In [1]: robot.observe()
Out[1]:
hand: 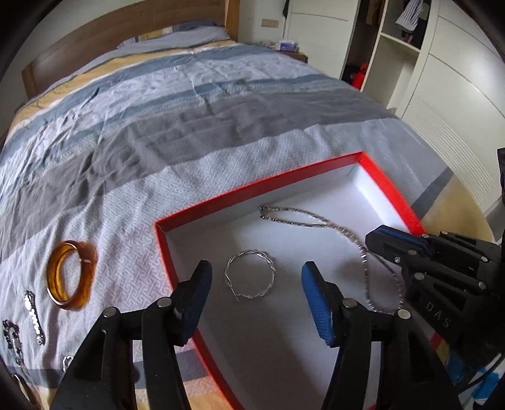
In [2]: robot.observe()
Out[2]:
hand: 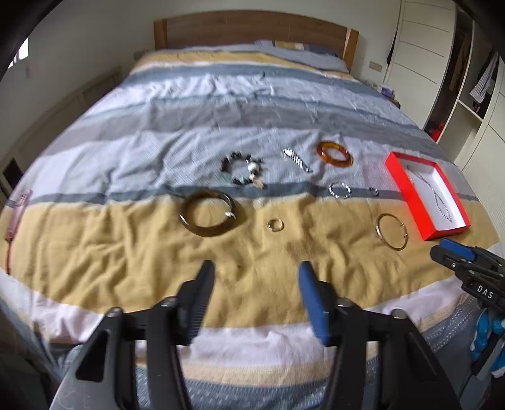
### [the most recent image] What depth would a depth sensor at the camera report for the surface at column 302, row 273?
Around 4.1 in.

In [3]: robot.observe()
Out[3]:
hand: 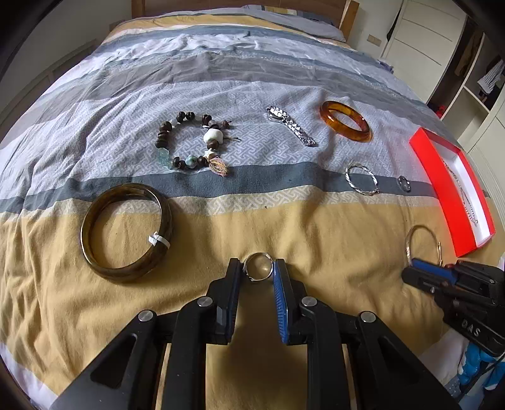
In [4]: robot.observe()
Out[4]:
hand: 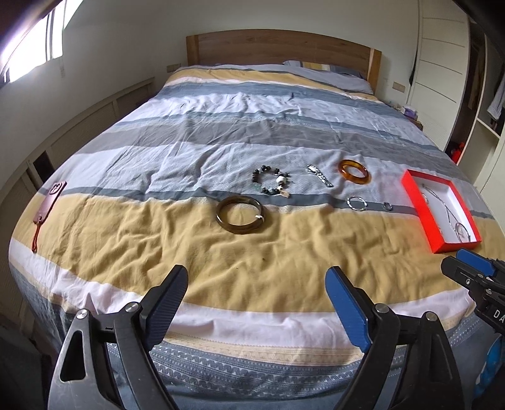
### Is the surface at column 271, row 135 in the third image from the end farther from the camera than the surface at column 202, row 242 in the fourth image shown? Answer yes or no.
Yes.

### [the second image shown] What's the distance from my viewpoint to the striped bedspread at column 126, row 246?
Around 8.5 in.

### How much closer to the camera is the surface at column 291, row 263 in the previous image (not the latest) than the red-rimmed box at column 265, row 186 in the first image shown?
1.4 in.

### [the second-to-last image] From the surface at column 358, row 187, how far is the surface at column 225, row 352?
Around 6.8 in.

